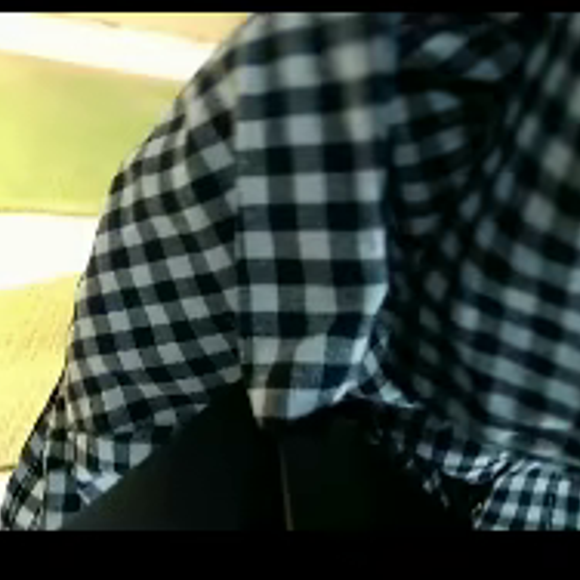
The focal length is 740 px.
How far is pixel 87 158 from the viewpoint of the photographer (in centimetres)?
19.4

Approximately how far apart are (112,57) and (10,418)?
99 mm

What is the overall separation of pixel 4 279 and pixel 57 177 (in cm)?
3.0

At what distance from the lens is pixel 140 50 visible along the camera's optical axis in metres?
0.200

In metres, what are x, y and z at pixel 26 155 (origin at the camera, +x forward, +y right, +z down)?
(0.182, -0.066, -0.034)

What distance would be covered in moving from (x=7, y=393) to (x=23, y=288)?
2.8cm

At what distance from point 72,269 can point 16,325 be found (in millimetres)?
21

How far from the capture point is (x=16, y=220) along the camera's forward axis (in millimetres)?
183

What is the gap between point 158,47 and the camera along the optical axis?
0.668 feet

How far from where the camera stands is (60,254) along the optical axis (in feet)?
0.632

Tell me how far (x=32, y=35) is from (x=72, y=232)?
0.050 metres

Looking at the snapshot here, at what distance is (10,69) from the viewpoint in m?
0.176

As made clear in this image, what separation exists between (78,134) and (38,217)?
2.4 cm

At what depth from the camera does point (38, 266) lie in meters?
0.189

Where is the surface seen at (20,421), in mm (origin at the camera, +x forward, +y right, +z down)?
(191, -71, 35)

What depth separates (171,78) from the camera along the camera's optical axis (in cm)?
20.8

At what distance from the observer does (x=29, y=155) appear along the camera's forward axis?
0.600 feet

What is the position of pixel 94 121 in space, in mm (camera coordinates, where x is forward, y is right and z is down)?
(194, -52, -45)
